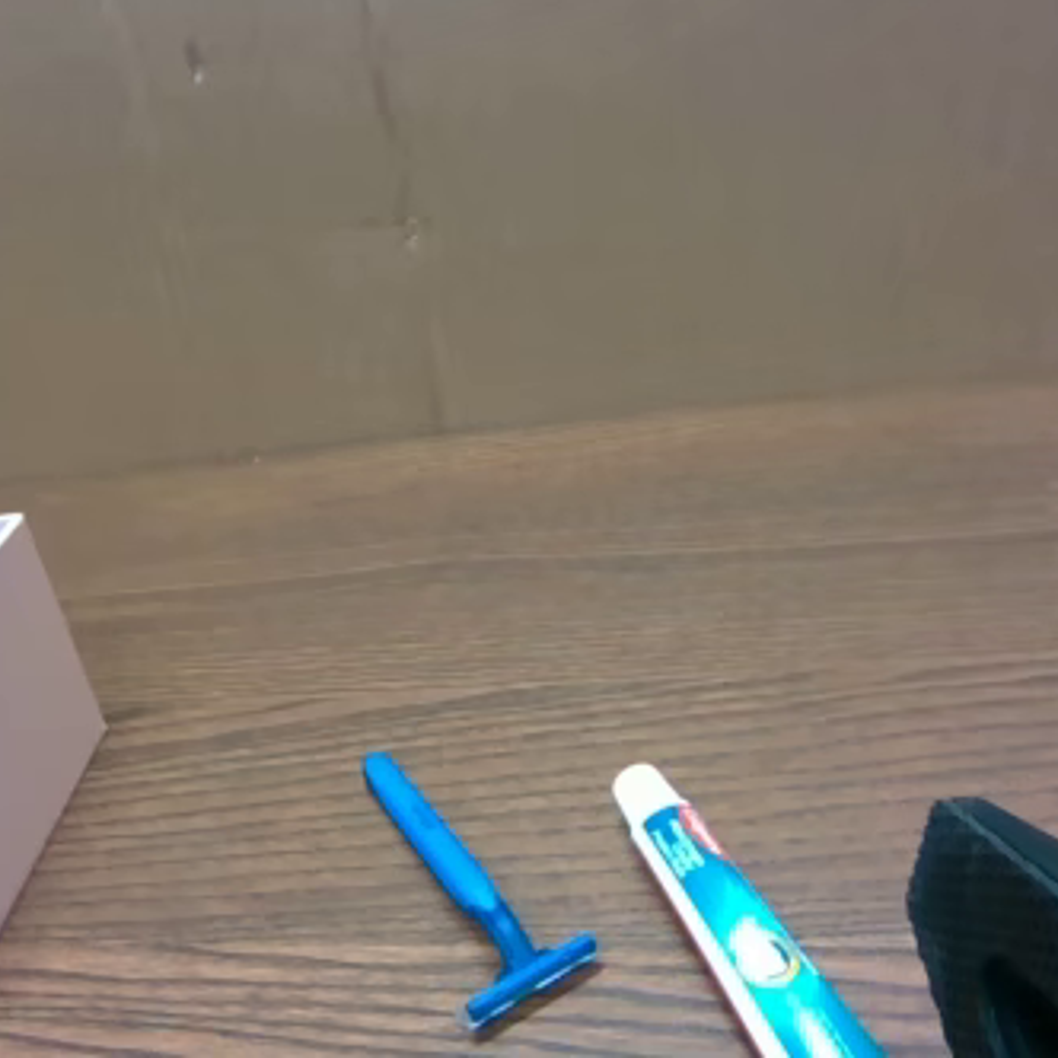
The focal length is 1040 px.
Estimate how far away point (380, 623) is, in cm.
46.9
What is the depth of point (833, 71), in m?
0.53
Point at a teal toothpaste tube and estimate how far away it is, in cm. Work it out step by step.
Pixel: (788, 1008)
Opposite edges: (701, 952), (764, 903)
Apparent span = sqrt((764 - 701)^2 + (952 - 903)^2) = 80 px
Real span: about 2.1 cm
Depth = focal length * real span / apparent span = 1040 * 2.1 / 80 = 27.3 cm
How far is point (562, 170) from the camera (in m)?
0.56
